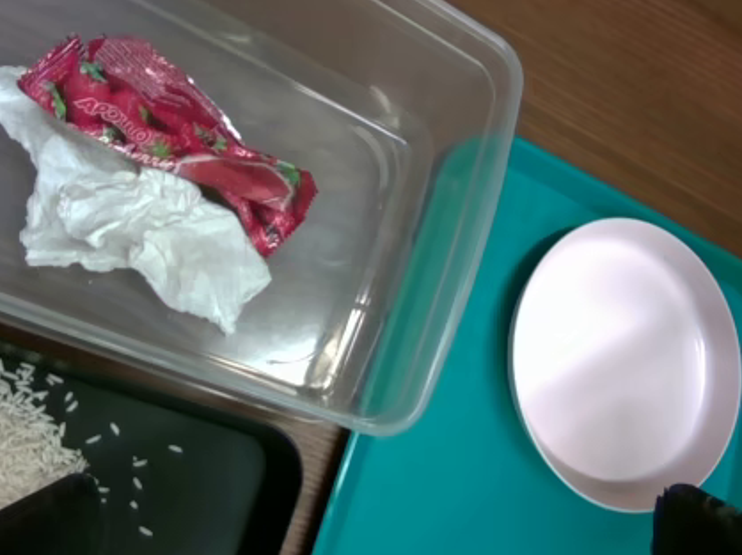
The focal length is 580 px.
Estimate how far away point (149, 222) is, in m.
0.27
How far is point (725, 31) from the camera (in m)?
0.47
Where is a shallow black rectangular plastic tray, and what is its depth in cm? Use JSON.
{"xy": [215, 499], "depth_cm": 29.2}
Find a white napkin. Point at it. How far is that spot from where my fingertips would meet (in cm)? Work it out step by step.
Where the fingertips would meet: pixel (375, 507), depth ~ 9.5 cm
White napkin: pixel (121, 215), depth ~ 25.7 cm
Ahead = object depth - fingertip depth = 25.7 - 9.5 = 16.2 cm
Right of the fingertips ~ -11.5 cm
Down from the fingertips ~ -7.3 cm
Distance = sqrt(ahead**2 + right**2 + down**2) = sqrt(16.2**2 + (-11.5)**2 + (-7.3)**2) = 21.2 cm
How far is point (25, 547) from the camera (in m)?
0.07
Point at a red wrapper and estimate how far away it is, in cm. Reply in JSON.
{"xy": [102, 82], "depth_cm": 25.1}
